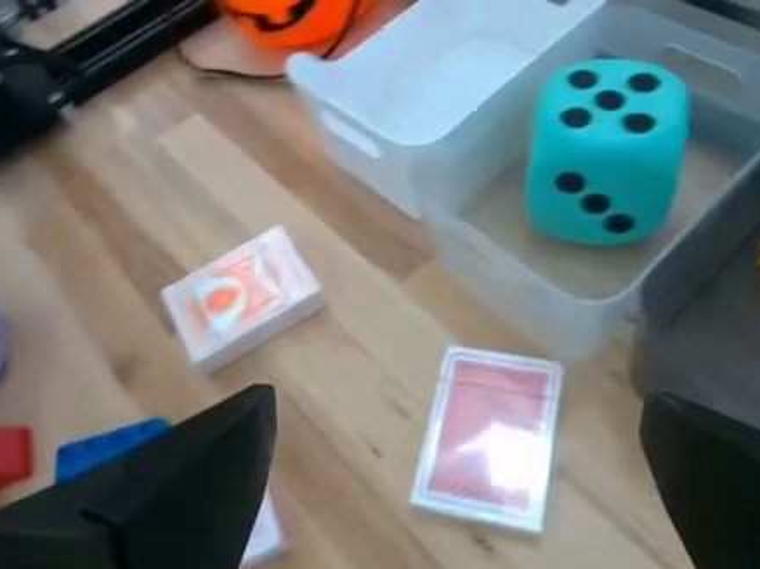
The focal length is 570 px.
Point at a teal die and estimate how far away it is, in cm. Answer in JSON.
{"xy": [613, 103], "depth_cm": 31.2}
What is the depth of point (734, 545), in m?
0.081
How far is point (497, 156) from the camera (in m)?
0.380
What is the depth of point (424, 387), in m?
0.335
